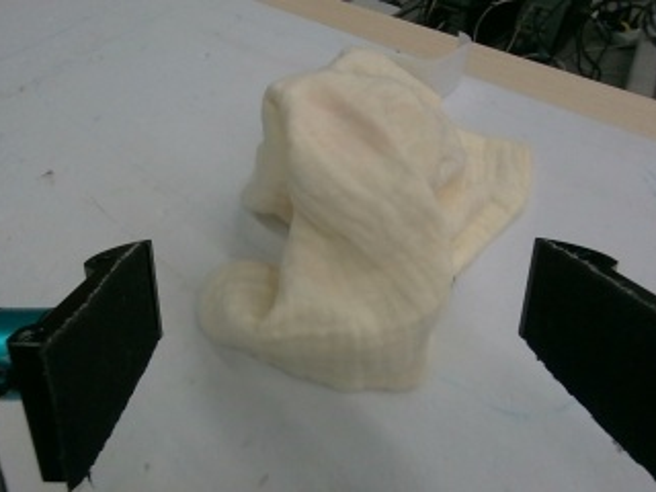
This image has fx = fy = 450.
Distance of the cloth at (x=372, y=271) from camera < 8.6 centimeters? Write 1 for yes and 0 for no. 0
